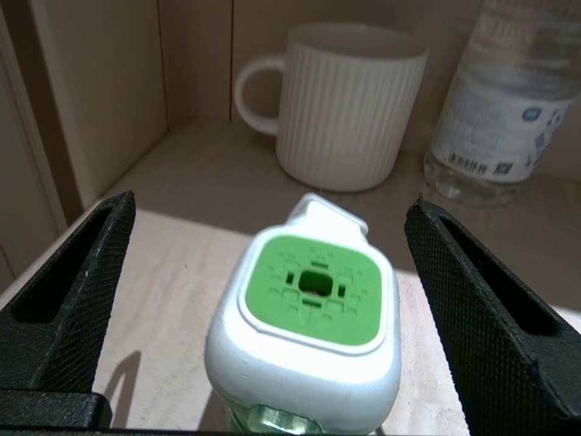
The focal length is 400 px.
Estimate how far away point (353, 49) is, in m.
0.28
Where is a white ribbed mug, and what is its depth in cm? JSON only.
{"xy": [351, 64], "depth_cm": 22.4}
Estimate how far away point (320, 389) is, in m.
0.09
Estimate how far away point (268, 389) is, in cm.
9.3
